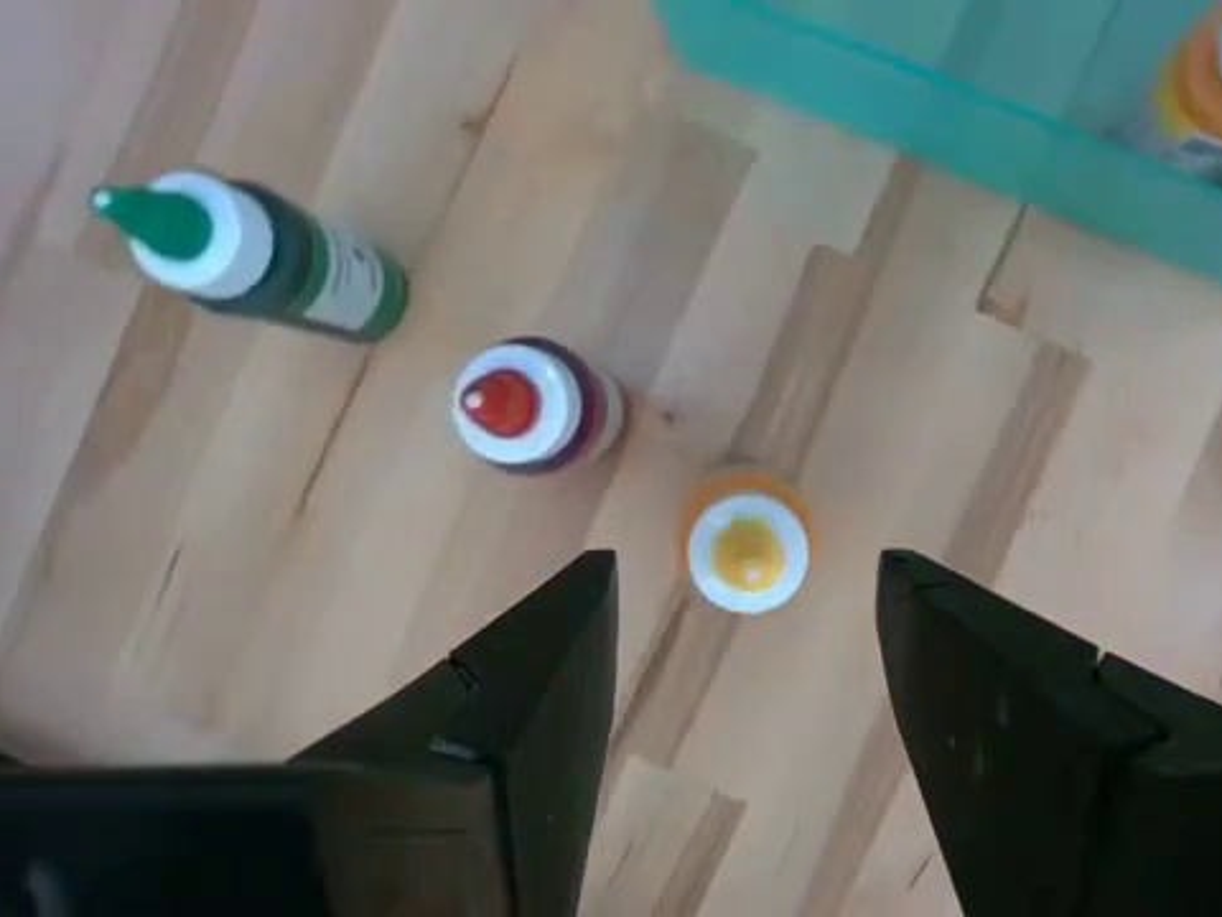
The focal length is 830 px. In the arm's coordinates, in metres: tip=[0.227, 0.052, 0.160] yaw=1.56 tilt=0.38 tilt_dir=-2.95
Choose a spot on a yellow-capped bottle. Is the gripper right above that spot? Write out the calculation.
Yellow-capped bottle: pixel (744, 546)
Going straight down, the gripper lands at: (760, 547)
Error right in the picture ≈ -0.004 m
Error up in the picture ≈ 0.000 m
Picture right, in the arm's axes = (cos(yaw), sin(yaw)) = (cos(1.56), sin(1.56)) = (0.011, 1.000)
Picture up, in the arm's axes = (-sin(yaw), cos(yaw)) = (-1.000, 0.011)
Move = error right × picture right + error up × picture up = -0.004 × (0.011, 1.000) + 0.000 × (-1.000, 0.011) = (0.000, -0.004) m
New position = tip + move = (0.227, 0.052) + (0.000, -0.004) = (0.227, 0.048) m
Length of the move = √(0.000² + (-0.004)²) = 0.004 m
Lined up (within 0.02 m)? 0.004 < 0.02, so yes
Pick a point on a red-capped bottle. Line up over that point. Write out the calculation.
Red-capped bottle: pixel (528, 406)
Going straight down, the gripper lands at: (760, 547)
Error right in the picture ≈ -0.051 m
Error up in the picture ≈ 0.030 m
Picture right, in the arm's axes = (cos(yaw), sin(yaw)) = (cos(1.56), sin(1.56)) = (0.011, 1.000)
Picture up, in the arm's axes = (-sin(yaw), cos(yaw)) = (-1.000, 0.011)
Move = error right × picture right + error up × picture up = -0.051 × (0.011, 1.000) + 0.030 × (-1.000, 0.011) = (-0.031, -0.051) m
New position = tip + move = (0.227, 0.052) + (-0.031, -0.051) = (0.196, 0.001) m
Length of the move = √((-0.031)² + (-0.051)²) = 0.060 m
Lined up before moving (within 0.02 m)? 0.060 ≥ 0.02, so no
